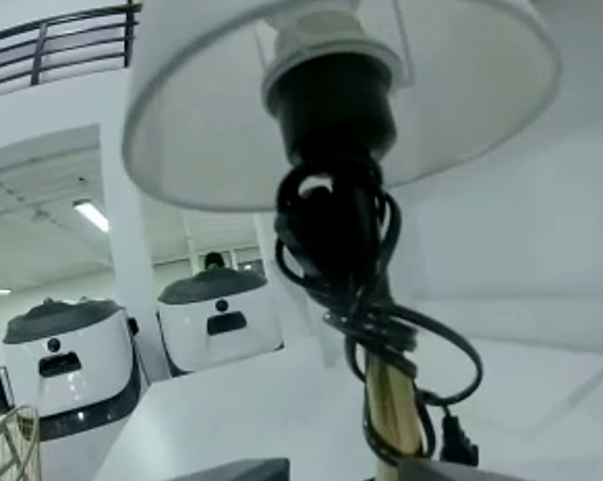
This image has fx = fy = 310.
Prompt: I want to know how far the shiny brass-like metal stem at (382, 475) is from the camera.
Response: 10.8 cm.

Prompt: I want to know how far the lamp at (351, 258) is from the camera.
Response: 10.9 cm.

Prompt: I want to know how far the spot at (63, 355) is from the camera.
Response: 96.7 cm.

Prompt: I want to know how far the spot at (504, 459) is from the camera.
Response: 16.3 cm.

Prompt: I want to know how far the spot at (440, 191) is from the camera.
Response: 54.2 cm.

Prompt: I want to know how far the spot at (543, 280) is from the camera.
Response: 35.9 cm.

